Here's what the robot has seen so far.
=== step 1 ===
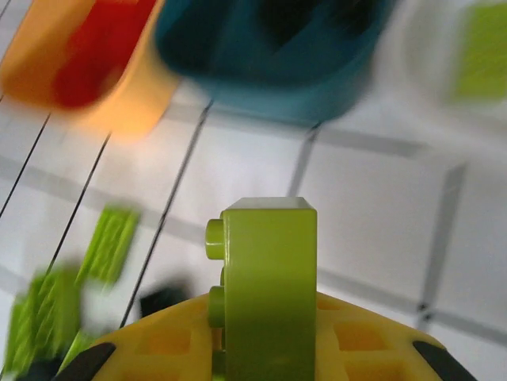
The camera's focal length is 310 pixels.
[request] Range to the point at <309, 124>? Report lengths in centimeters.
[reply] 23.7
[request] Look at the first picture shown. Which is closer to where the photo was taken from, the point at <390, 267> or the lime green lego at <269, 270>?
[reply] lime green lego at <269, 270>
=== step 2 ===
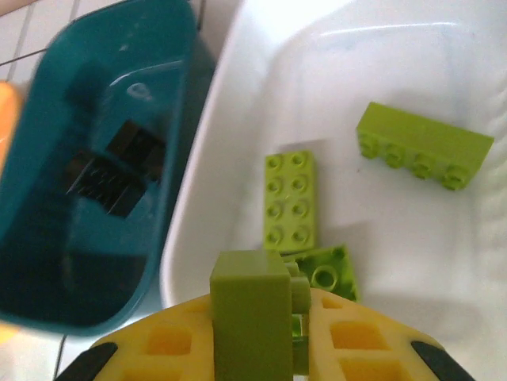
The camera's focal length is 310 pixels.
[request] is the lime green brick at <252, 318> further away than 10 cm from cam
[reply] No.
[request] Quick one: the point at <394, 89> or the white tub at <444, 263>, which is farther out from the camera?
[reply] point at <394, 89>
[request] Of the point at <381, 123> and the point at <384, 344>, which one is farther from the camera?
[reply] point at <381, 123>
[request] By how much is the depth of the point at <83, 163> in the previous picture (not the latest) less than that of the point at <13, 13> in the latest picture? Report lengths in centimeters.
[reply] 15.7
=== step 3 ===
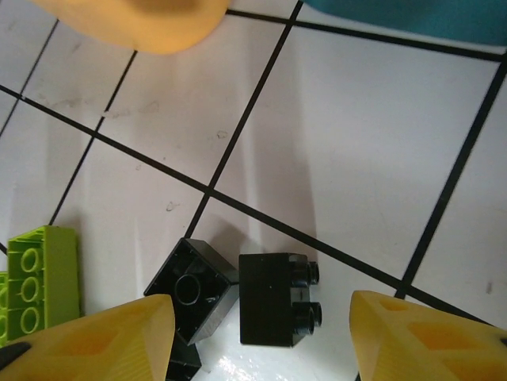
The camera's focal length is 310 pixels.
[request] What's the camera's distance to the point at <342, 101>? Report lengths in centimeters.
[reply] 14.6
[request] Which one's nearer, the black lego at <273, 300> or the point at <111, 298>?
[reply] black lego at <273, 300>
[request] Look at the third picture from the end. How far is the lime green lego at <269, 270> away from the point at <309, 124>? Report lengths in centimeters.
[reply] 18.8
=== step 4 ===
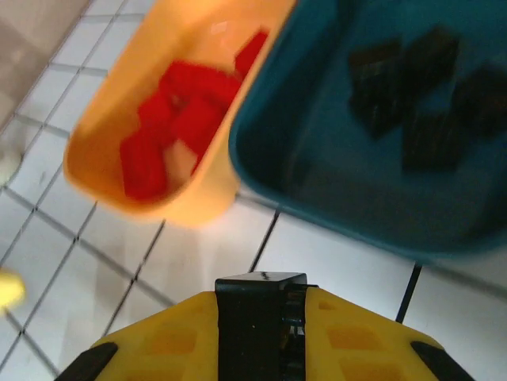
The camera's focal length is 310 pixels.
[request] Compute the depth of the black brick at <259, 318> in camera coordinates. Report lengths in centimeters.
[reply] 7.3
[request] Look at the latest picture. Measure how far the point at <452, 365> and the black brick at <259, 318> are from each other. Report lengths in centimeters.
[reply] 3.8
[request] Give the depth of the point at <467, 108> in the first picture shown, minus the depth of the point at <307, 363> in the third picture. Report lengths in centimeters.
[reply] 7.5
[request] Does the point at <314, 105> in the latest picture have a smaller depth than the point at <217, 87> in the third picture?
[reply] No.
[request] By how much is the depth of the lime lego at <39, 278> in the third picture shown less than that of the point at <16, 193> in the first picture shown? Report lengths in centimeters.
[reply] 15.9
